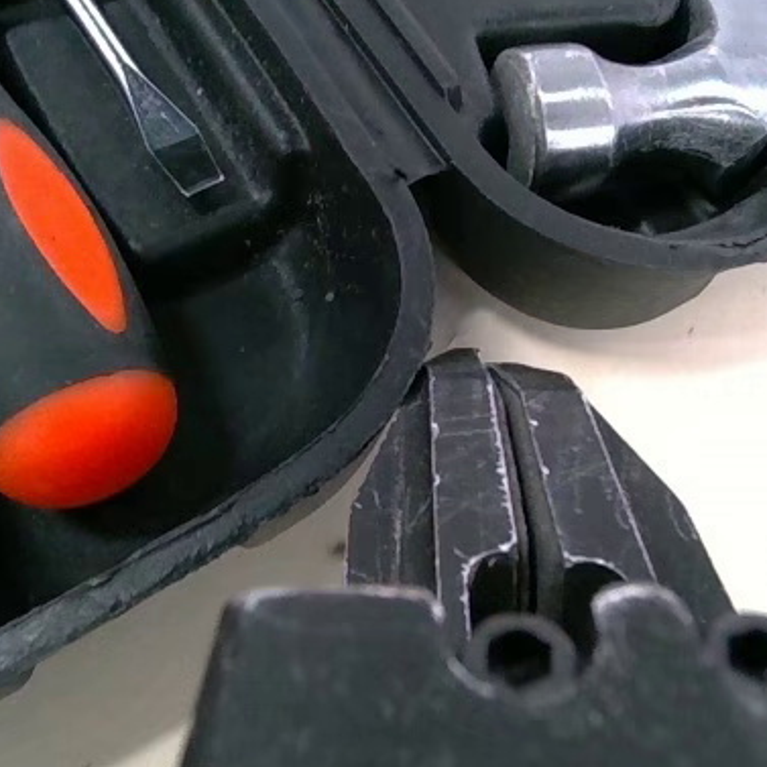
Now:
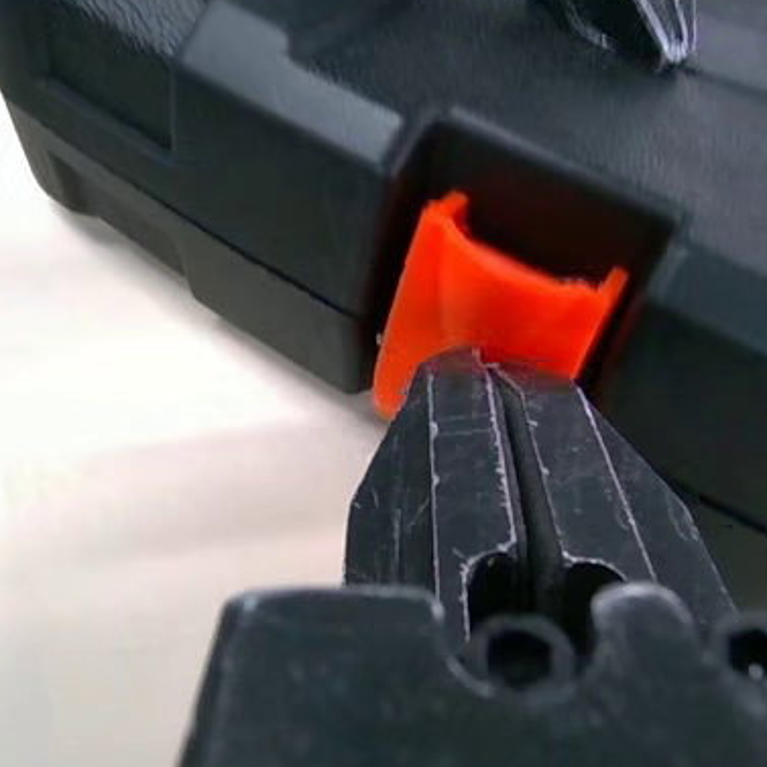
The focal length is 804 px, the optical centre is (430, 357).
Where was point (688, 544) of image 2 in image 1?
on the gripper
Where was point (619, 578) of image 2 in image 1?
on the gripper
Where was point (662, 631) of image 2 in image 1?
on the gripper
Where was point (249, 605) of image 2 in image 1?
on the gripper
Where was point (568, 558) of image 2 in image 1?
on the gripper
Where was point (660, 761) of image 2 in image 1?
on the gripper
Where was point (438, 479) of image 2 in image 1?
on the gripper
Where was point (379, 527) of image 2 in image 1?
on the gripper
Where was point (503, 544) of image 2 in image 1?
on the gripper
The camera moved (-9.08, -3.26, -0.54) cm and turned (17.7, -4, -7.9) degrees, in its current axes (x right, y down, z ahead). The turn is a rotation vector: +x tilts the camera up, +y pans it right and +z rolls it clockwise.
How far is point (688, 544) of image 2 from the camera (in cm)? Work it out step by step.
Same point in image 1: it moves with the camera, so can't triangulate
Estimated depth ≈ 6.4 cm
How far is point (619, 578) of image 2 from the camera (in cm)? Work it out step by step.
Same point in image 1: it moves with the camera, so can't triangulate
Estimated depth ≈ 6.0 cm
